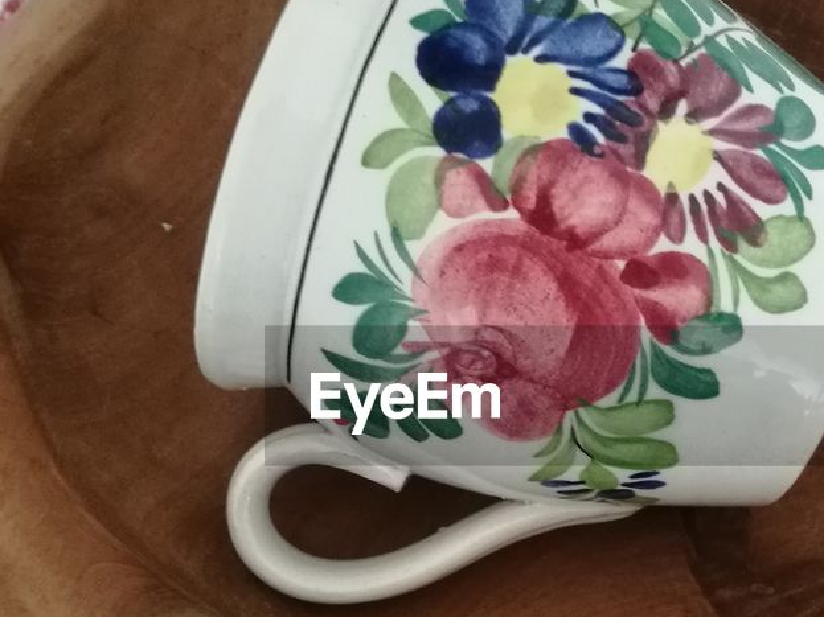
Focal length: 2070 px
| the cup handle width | 0.022 m |
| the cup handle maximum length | 0.064 m |
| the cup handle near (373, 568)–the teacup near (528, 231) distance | 0.067 m |
